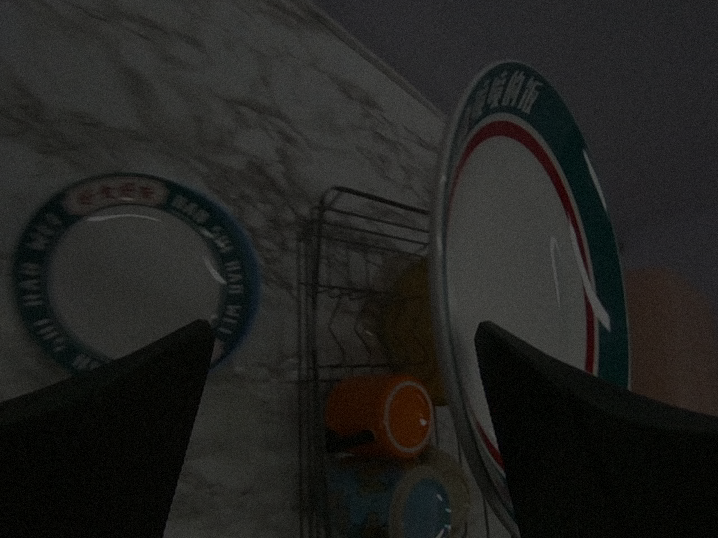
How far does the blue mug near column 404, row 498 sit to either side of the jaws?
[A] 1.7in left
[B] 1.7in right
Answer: B
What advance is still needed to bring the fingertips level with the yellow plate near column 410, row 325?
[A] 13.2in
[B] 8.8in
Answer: B
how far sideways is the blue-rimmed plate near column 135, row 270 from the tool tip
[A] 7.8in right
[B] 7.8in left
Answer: B
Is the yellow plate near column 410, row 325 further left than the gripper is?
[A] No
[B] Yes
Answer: A
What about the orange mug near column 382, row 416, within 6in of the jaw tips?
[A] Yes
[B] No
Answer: B
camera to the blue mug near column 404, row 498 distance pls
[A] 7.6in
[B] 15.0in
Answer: B
